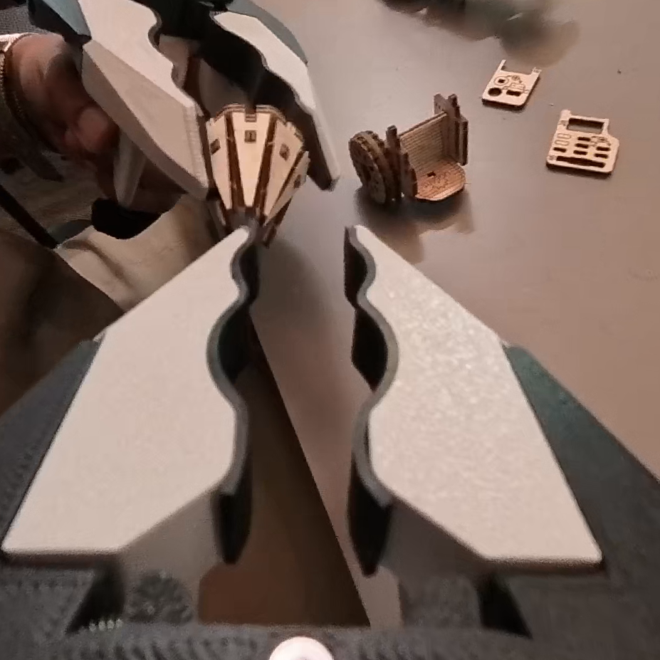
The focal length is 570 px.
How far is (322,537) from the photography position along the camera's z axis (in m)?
0.21

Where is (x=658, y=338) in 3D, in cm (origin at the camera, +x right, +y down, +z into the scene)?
(12.4, 0.2, 22.4)

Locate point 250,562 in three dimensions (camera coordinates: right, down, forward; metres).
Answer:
(-0.029, 0.082, 0.215)

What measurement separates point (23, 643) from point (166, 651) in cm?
1.6

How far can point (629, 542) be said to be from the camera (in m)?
0.07

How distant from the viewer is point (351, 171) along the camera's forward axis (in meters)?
0.29

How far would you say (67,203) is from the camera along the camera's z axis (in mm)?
1357

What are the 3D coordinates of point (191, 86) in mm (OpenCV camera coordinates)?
(-60, -105, 235)

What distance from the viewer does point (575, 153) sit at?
10.54 inches

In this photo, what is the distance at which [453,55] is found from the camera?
0.32 m

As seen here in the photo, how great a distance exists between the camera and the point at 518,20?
1.061ft

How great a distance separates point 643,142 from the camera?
268mm

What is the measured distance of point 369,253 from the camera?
0.12 m
